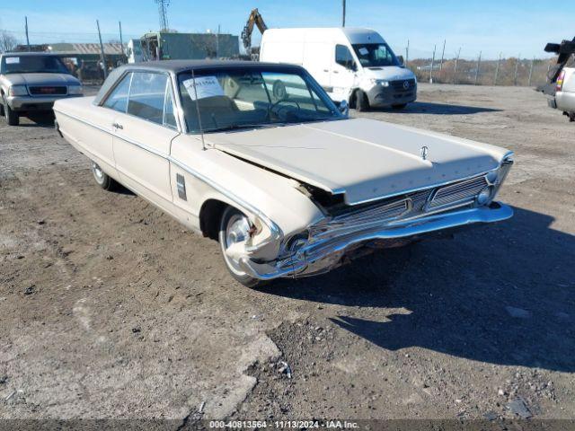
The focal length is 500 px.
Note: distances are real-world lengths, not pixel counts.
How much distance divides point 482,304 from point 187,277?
7.28 feet

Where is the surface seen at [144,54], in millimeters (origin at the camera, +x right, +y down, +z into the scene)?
(-8695, -9785, 30109)

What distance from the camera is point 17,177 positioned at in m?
6.93

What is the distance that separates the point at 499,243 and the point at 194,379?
3.15 meters

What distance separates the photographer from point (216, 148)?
3.65 meters

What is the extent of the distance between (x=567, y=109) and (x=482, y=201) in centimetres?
899

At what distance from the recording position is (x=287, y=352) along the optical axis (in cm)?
300

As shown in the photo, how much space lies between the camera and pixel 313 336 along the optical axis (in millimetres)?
3150

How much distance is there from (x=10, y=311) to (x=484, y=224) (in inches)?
135

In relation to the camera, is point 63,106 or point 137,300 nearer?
point 137,300

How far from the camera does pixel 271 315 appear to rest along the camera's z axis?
337 cm

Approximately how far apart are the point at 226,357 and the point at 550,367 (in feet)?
6.19

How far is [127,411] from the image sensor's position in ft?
8.31

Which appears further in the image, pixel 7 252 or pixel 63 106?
pixel 63 106

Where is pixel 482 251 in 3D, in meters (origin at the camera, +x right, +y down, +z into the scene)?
(1.73, 0.32, 4.41)

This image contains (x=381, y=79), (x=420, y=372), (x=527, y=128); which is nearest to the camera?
(x=420, y=372)

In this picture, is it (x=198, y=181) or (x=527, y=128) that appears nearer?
(x=198, y=181)

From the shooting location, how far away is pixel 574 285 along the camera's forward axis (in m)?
3.82

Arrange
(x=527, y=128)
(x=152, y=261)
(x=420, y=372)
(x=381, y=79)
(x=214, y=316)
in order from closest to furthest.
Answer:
(x=420, y=372)
(x=214, y=316)
(x=152, y=261)
(x=527, y=128)
(x=381, y=79)

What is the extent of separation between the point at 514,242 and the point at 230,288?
2.71 metres

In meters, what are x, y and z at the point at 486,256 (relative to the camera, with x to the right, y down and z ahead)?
(1.73, 0.36, 4.32)

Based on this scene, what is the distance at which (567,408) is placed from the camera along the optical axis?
102 inches

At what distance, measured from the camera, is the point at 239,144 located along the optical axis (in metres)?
3.69
